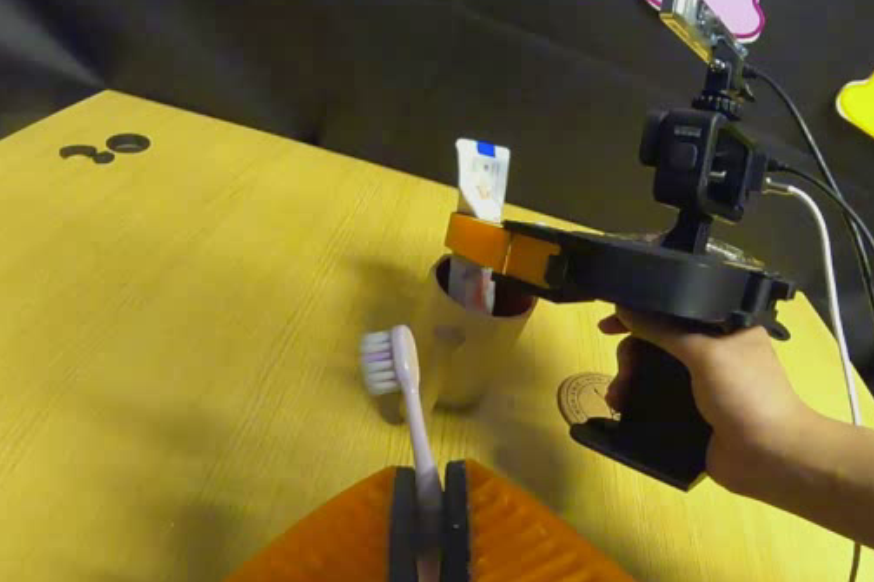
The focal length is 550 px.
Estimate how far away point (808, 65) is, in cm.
53.6
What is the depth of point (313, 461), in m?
0.311
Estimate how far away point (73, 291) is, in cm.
36.3
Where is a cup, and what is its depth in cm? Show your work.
Location: (464, 341)
Edge pixels: (417, 320), (507, 355)
Size in the image = √((507 - 417)² + (355 - 320)²) = 97 px
True size ≈ 6.4 cm
Distance = focal length · true size / size in the image = 550 · 6.4 / 97 = 36.3 cm
